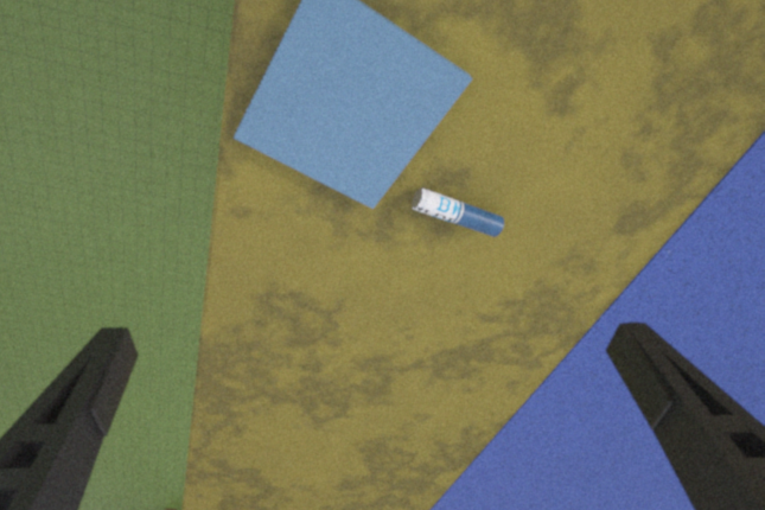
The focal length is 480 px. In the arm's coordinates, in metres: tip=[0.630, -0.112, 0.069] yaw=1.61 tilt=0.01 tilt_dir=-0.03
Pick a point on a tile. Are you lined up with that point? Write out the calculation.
Tile: pixel (349, 95)
Where the gripper would land: (353, 123)
Gap right in the picture ≈ -0.002 m
Gap up in the picture ≈ 0.011 m
Picture right, in the arm's axes = (cos(yaw), sin(yaw)) = (cos(1.61), sin(1.61)) = (-0.039, 0.999)
Picture up, in the arm's axes = (-sin(yaw), cos(yaw)) = (-0.999, -0.039)
Move = gap right · picture right + gap up · picture up = -0.002 · (-0.039, 0.999) + 0.011 · (-0.999, -0.039) = (-0.011, -0.002) m
Target = tip + move = (0.630, -0.112) + (-0.011, -0.002) = (0.619, -0.114) m
Length of the move = √((-0.011)² + (-0.002)²) = 0.011 m
Lined up (within 0.02 m)? 0.011 < 0.02, so yes
